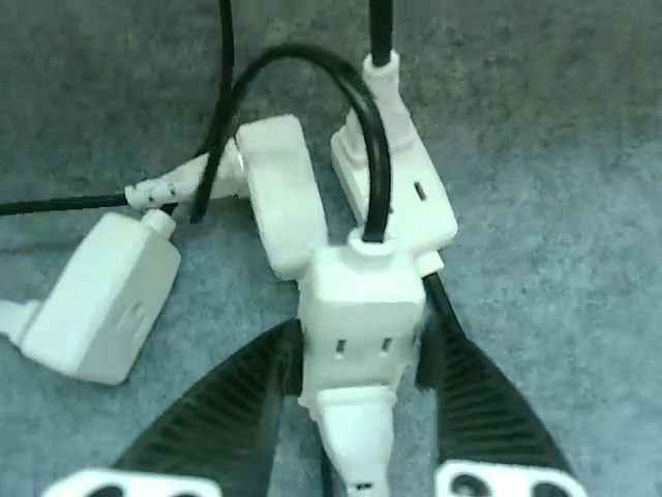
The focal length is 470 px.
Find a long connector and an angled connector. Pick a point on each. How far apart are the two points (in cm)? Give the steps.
Long connector: pixel (280, 198), depth ≈ 14.5 cm
Angled connector: pixel (98, 295), depth ≈ 14.0 cm
Gap in the image plane ≈ 6.1 cm
Depth gap = 14.5 − 14.0 = 0.5 cm
Straight-line distance = √(gap in the image plane² + depth gap²) = √(6.1² + 0.5²) = 6.1 cm
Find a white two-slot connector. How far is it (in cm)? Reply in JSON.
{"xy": [362, 295], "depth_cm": 11.1}
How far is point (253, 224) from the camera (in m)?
0.177
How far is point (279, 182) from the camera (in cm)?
14.6
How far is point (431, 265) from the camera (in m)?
0.162
